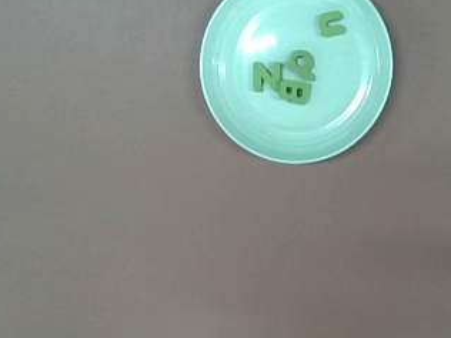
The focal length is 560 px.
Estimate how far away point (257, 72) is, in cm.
59.1
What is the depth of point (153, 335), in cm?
67.1
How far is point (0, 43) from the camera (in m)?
0.608
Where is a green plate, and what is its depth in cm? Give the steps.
Location: (293, 110)
Endpoints: (200, 65), (391, 65)
Apparent size = 391 - 200 = 191 px
Actual size ≈ 19.9 cm
Depth = focal length * actual size / apparent size = 560 * 19.9 / 191 = 58.3 cm
